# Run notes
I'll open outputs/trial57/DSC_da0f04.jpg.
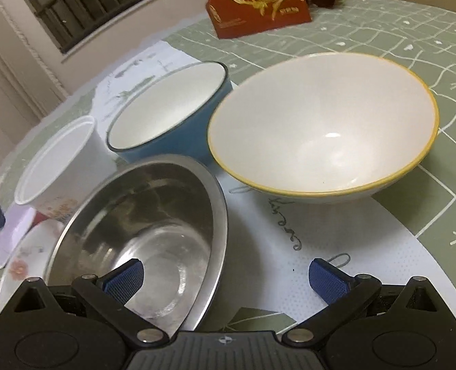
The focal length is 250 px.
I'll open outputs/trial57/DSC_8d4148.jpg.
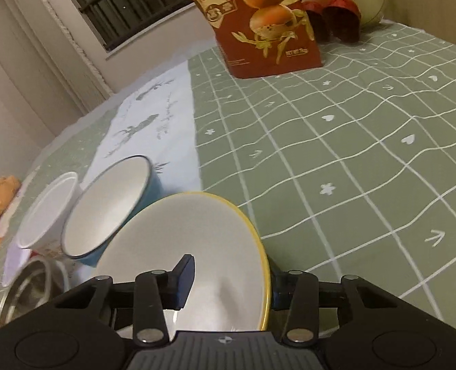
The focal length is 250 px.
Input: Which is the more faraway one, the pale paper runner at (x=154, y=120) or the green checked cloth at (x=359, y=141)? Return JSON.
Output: {"estimate": "pale paper runner"}
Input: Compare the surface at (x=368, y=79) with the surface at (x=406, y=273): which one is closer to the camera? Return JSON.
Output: {"estimate": "surface at (x=406, y=273)"}
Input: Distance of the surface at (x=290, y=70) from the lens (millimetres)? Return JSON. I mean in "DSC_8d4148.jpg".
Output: {"estimate_mm": 432}
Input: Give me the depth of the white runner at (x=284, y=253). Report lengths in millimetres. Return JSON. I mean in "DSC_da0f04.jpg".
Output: {"estimate_mm": 154}
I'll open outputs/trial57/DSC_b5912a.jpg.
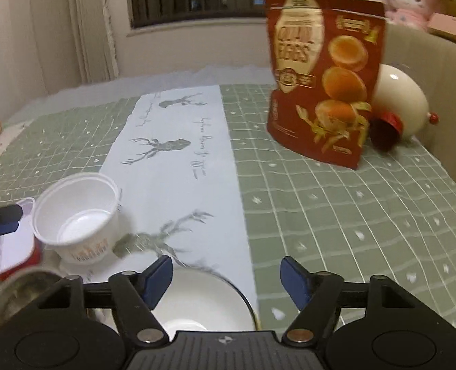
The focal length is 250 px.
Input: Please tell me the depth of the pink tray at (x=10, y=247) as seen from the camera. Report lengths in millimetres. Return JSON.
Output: {"estimate_mm": 338}
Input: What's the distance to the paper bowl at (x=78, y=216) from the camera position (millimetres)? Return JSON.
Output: {"estimate_mm": 387}
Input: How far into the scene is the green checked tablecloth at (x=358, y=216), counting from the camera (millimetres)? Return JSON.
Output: {"estimate_mm": 379}
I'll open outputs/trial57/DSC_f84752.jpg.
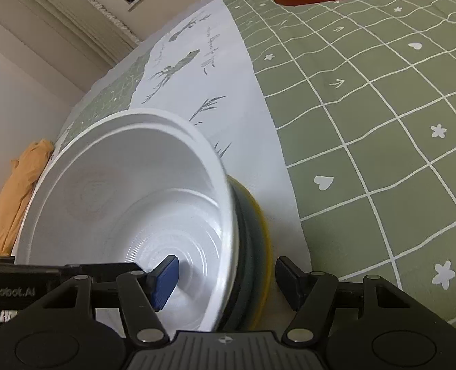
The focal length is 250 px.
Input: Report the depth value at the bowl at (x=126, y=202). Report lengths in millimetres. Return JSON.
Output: {"estimate_mm": 160}
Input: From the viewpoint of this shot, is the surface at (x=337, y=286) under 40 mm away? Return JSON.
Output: {"estimate": false}
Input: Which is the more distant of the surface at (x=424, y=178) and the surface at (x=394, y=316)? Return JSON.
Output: {"estimate": "surface at (x=424, y=178)"}
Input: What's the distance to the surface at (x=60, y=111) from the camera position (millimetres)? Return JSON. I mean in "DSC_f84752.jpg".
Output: {"estimate_mm": 1491}
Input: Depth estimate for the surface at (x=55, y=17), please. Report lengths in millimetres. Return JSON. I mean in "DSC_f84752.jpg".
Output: {"estimate_mm": 1479}
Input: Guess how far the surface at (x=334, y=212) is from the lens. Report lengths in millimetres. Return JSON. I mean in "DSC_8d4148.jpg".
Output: {"estimate_mm": 192}
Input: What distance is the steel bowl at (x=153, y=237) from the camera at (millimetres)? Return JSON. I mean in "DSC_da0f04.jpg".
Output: {"estimate_mm": 201}
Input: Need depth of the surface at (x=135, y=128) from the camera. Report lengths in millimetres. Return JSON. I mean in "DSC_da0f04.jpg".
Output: {"estimate_mm": 265}
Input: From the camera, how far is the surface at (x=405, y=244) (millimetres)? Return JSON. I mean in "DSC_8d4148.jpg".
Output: {"estimate_mm": 143}
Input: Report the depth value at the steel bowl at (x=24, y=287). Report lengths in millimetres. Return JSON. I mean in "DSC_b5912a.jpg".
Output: {"estimate_mm": 242}
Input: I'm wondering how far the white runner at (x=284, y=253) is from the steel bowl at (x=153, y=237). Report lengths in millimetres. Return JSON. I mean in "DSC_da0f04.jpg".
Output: {"estimate_mm": 107}
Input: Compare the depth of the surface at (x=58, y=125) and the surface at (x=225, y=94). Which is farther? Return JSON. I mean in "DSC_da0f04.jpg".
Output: {"estimate": "surface at (x=58, y=125)"}
